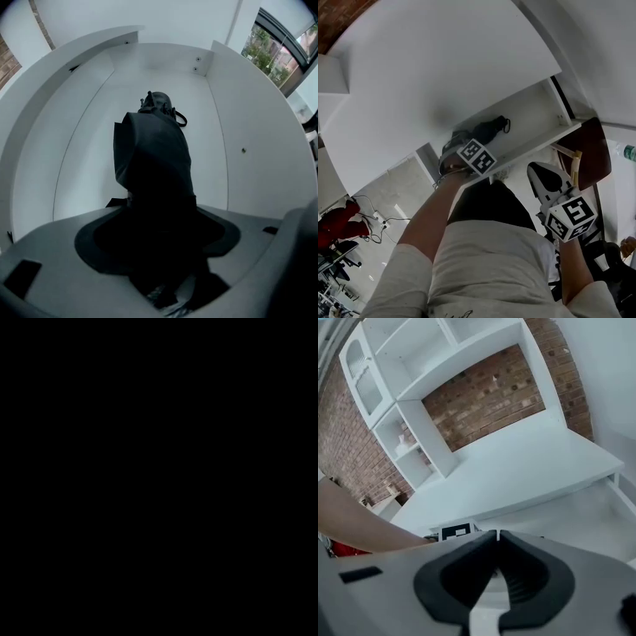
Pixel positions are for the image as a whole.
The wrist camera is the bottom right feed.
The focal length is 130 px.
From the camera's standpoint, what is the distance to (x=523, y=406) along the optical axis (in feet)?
2.466

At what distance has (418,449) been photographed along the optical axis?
1.029 meters

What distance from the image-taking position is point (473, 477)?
0.590 m

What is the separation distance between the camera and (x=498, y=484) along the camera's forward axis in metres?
0.426

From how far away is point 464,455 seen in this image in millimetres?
928

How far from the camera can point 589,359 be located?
36.5 cm

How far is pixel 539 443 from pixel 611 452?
0.588 metres

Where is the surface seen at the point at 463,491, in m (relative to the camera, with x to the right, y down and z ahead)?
(-0.052, 0.059, 0.525)

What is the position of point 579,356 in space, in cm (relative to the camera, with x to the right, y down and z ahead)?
(57.2, -69.4, 42.2)

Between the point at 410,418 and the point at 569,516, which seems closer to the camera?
the point at 569,516

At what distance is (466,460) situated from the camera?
2.819 ft

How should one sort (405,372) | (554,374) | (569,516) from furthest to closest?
(405,372)
(554,374)
(569,516)

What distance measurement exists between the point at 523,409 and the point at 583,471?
2.209 feet

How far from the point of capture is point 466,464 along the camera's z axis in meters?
0.794

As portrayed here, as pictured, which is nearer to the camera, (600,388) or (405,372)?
(600,388)

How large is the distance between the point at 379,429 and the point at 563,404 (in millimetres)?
1242

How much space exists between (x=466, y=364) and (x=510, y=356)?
29.0cm
